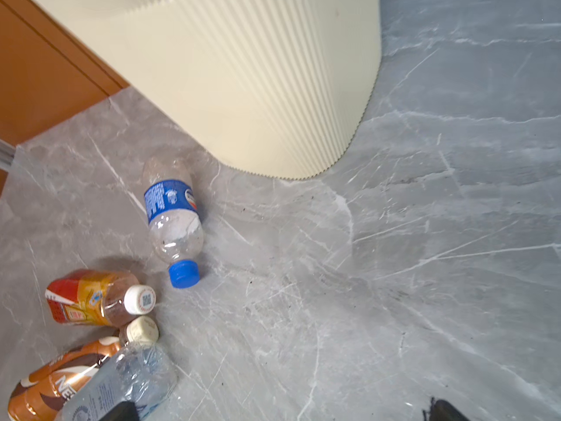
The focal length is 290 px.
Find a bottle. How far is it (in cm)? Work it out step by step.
Location: (92, 296)
Endpoints: (45, 294), (155, 301)
Size in pixels = √((155 − 45)² + (301 − 294)²) = 110 px
True size ≈ 13.0 cm
Depth = focal length × true size / size in pixels = 290 × 13.0 / 110 = 34.3 cm
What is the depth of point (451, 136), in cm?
27.4
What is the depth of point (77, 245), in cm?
46.5
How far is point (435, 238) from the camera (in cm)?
25.2
